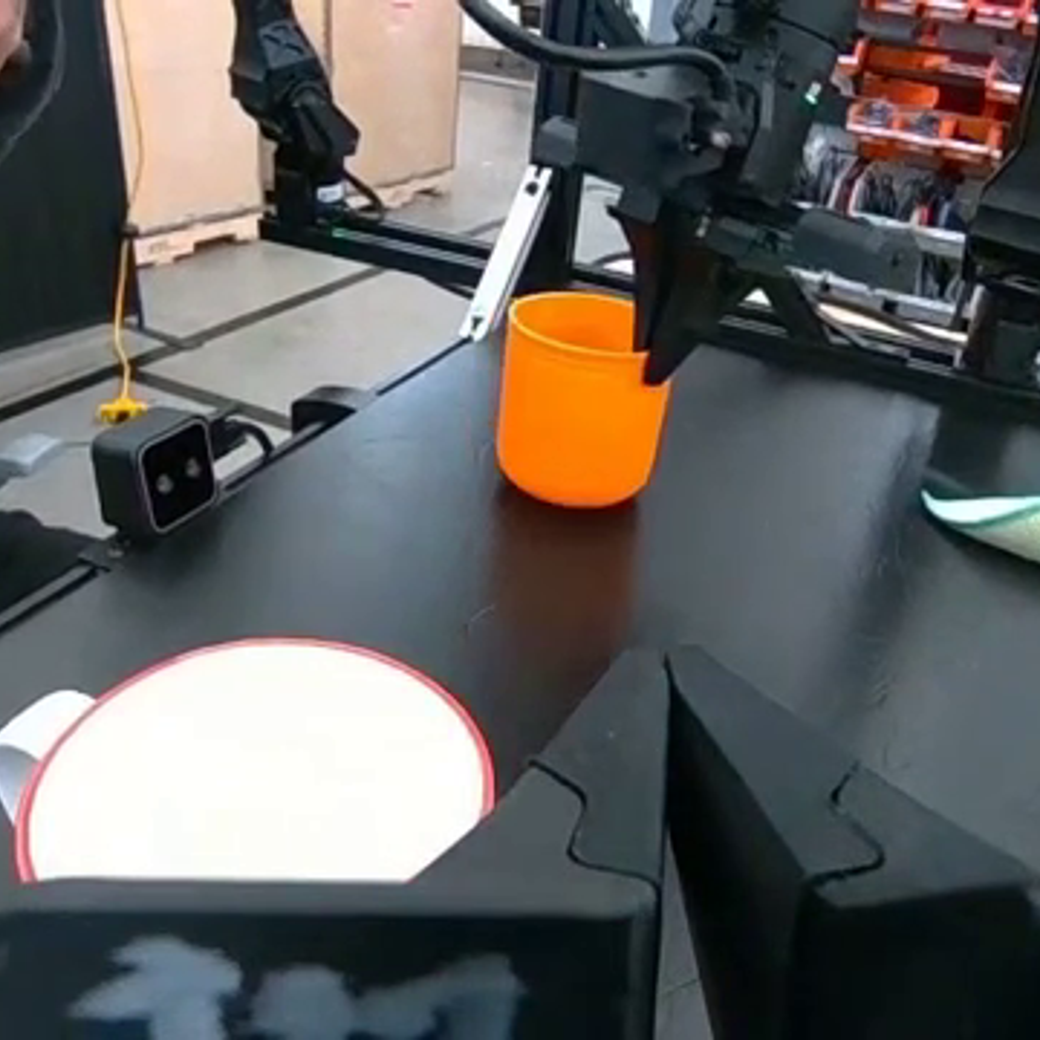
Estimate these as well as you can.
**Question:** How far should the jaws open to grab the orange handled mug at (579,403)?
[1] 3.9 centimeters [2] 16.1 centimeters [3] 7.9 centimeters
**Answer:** [3] 7.9 centimeters

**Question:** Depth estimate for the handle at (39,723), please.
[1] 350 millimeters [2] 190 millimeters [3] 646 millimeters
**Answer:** [2] 190 millimeters

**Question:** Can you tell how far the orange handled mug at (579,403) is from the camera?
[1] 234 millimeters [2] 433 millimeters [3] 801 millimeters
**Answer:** [2] 433 millimeters

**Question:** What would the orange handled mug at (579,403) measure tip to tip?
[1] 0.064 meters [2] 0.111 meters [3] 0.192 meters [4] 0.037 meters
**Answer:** [2] 0.111 meters

